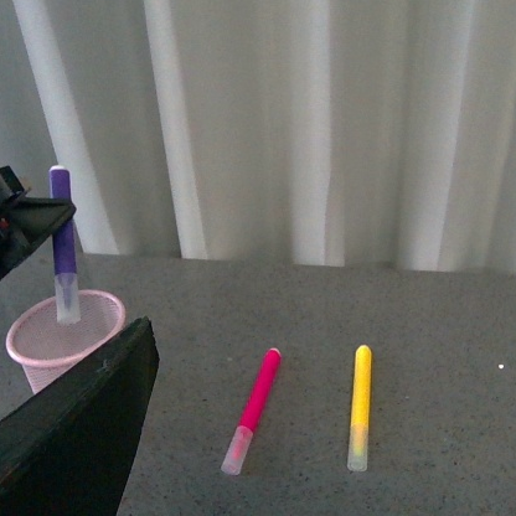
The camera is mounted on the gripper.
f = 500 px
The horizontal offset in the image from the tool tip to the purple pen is 19.9 cm left.
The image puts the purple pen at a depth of 38.4 cm.
